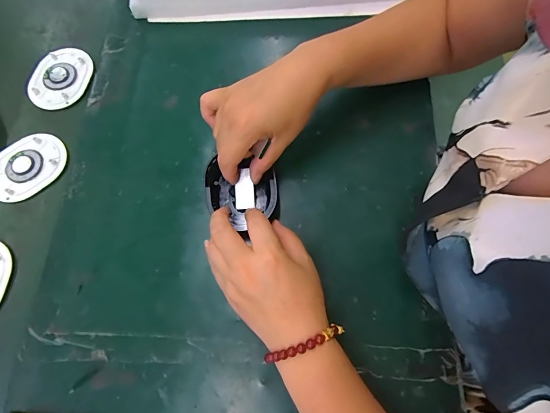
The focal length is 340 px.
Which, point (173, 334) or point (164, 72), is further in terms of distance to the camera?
point (164, 72)

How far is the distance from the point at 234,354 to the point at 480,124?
0.28 metres

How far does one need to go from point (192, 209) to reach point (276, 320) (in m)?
0.16

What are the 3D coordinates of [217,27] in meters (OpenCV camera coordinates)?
(-0.076, -0.236, 0.447)

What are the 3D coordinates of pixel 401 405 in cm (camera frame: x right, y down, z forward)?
(11.2, 17.5, 29.4)

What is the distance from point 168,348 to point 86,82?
333 millimetres

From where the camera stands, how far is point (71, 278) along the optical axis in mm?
344

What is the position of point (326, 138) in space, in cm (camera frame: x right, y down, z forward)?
(5.9, -7.8, 38.5)

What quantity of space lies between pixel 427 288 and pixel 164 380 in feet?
0.83

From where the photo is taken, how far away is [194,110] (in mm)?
404

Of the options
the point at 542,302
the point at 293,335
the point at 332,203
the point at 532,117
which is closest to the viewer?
the point at 542,302

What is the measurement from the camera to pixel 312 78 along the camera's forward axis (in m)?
0.30

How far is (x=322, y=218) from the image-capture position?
0.35 metres

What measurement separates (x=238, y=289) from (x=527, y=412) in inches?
8.20

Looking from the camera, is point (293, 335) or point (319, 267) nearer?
point (293, 335)

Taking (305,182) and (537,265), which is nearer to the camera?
(537,265)

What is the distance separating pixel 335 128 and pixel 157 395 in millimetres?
325

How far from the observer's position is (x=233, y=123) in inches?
11.86

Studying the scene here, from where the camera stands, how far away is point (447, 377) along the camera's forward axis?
0.30m

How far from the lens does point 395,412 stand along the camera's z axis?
292 mm

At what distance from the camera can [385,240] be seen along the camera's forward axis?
13.62 inches

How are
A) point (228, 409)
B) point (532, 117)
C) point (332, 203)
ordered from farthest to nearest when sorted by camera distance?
point (332, 203) > point (228, 409) > point (532, 117)

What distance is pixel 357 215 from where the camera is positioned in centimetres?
35.6
